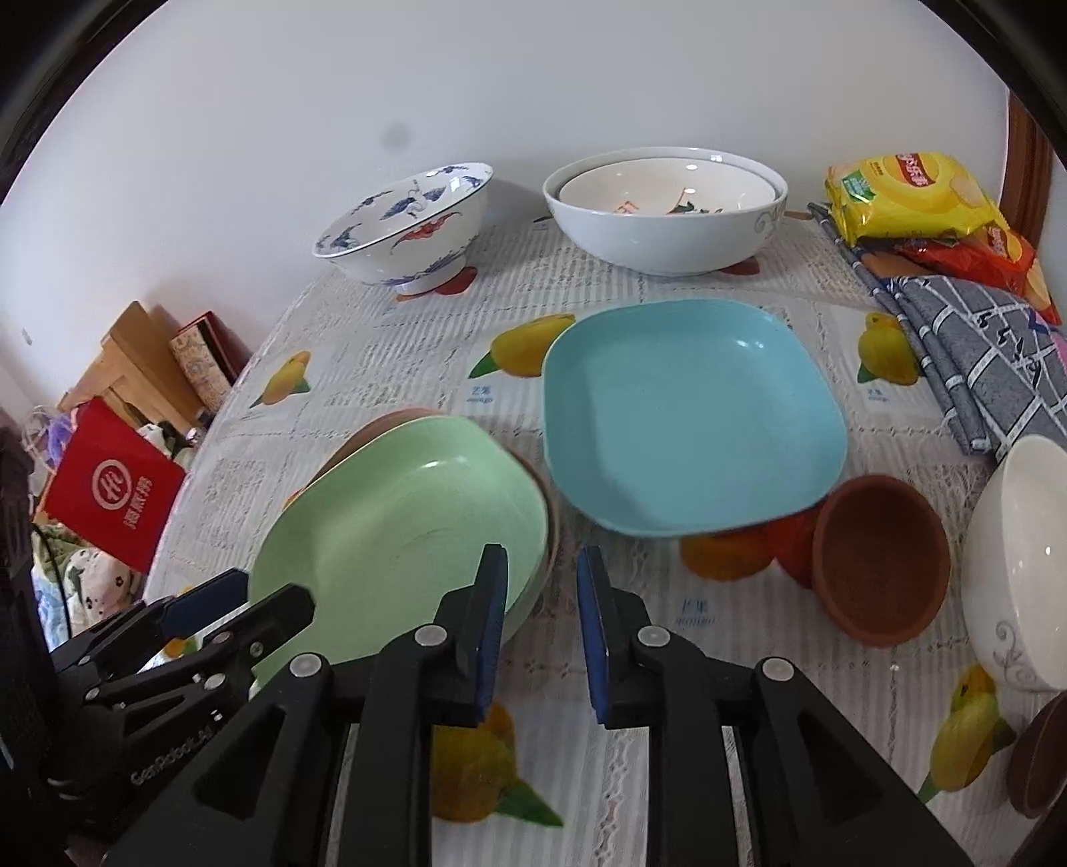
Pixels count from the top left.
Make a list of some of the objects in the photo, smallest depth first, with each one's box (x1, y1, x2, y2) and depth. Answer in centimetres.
light green plate: [249, 416, 548, 682]; 18.9 cm
light blue plate: [543, 299, 847, 537]; 20.8 cm
white bowl: [543, 147, 788, 276]; 22.1 cm
white bowl: [313, 163, 493, 295]; 27.0 cm
white bowl: [559, 157, 777, 215]; 32.4 cm

